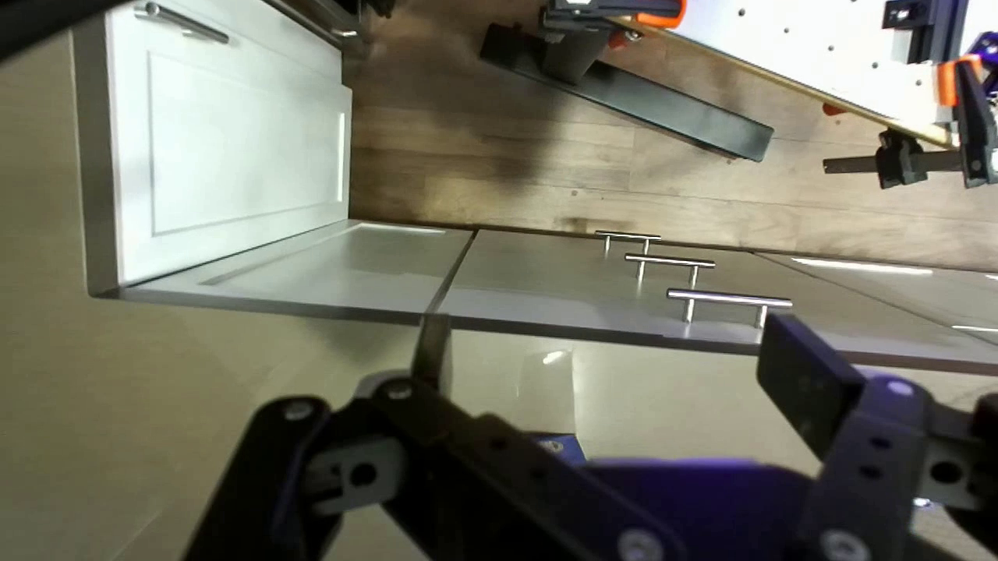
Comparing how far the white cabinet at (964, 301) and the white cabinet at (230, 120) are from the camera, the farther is the white cabinet at (964, 301).
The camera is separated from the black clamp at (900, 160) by 56 centimeters.
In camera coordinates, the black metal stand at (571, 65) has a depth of 113 centimeters.
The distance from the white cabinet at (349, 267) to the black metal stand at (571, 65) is 66 centimeters.
